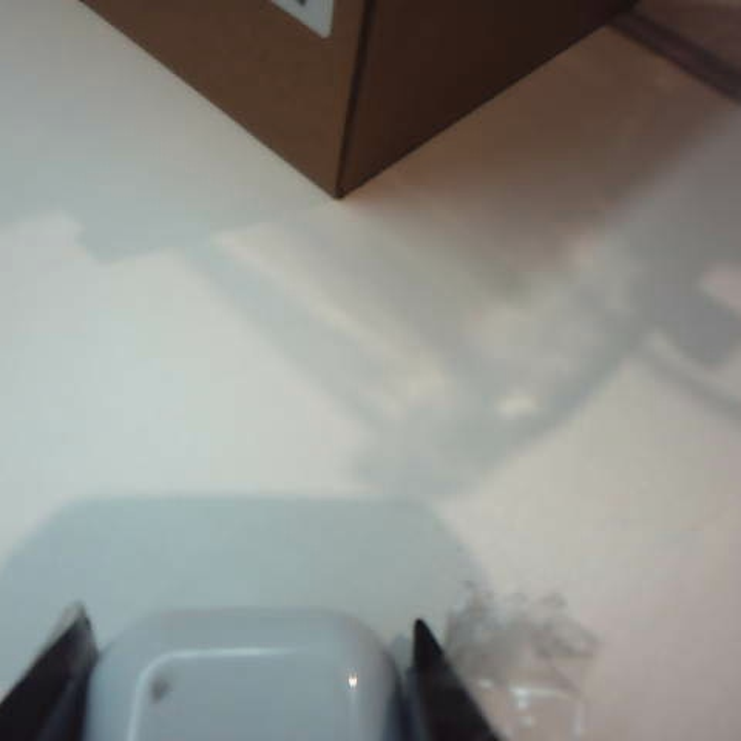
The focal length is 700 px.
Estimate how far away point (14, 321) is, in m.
0.136
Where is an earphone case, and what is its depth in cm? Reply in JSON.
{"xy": [243, 676], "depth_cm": 8.9}
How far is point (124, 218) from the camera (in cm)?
15.3
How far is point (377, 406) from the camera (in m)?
0.137
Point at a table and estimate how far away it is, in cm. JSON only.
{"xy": [91, 385], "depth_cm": 13.1}
